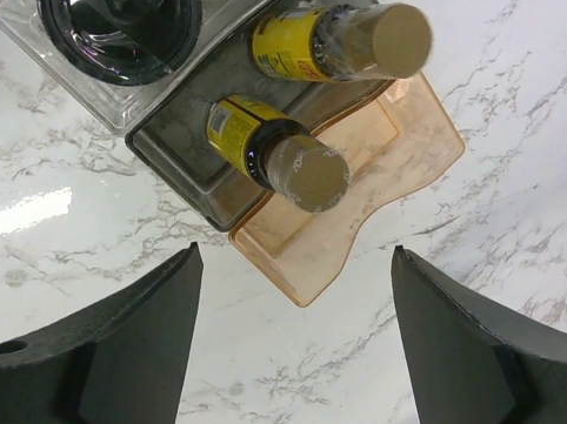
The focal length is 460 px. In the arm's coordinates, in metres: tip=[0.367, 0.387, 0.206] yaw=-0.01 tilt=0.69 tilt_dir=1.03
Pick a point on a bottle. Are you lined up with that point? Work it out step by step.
Bottle: at (340, 42)
Going straight down, the gripper lands at: (190, 155)
Error right in the picture ~ 0.046 m
Error up in the picture ~ 0.069 m
Picture right, in the arm's axes = (cos(yaw), sin(yaw)) = (cos(-0.01), sin(-0.01)) = (1.000, -0.010)
Picture up, in the arm's axes = (-sin(yaw), cos(yaw)) = (0.010, 1.000)
Move = error right * picture right + error up * picture up = 0.046 * (1.000, -0.010) + 0.069 * (0.010, 1.000) = (0.047, 0.069) m
Goal = tip + move = (0.367, 0.387) + (0.047, 0.069) = (0.414, 0.456) m
Distance to move = sqrt(0.047**2 + 0.069**2) = 0.083 m
Lined up (within 0.02 m)? 0.083 >= 0.02, so no
